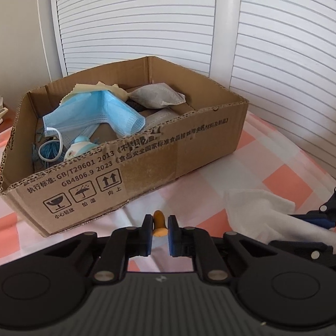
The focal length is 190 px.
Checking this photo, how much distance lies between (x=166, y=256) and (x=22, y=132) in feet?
0.730

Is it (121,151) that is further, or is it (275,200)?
(275,200)

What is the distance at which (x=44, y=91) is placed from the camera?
0.268 m

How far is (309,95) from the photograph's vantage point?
0.947 feet

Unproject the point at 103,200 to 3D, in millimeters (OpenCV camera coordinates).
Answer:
(-59, 30, 167)

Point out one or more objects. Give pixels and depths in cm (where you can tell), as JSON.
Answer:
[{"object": "small orange earplug", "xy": [158, 225]}, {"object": "blue face mask", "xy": [101, 114], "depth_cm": 24.3}, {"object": "grey pouch", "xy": [158, 97], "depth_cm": 24.9}, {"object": "cardboard box", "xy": [189, 144], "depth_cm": 18.1}]

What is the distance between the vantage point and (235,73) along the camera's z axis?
363 millimetres

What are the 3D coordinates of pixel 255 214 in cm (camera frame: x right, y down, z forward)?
(8.0, 4.2, 16.1)

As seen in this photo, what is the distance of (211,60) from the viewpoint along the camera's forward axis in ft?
1.208

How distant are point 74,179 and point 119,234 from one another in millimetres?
65

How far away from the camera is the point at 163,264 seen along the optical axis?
0.150m

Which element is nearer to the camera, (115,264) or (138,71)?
(115,264)

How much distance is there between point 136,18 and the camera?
422 mm

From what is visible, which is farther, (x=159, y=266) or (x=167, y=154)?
(x=167, y=154)

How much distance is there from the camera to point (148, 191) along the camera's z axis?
195 mm

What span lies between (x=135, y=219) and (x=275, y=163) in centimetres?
19.6

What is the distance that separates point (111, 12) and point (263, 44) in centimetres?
46.6

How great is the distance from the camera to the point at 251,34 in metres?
0.286
